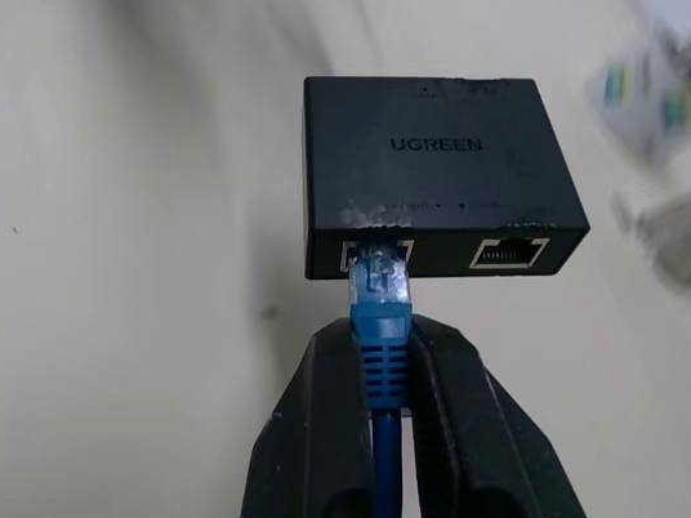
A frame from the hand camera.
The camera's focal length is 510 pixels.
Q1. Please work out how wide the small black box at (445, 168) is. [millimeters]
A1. ~54 mm

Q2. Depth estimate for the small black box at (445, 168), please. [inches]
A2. ~4.0 in

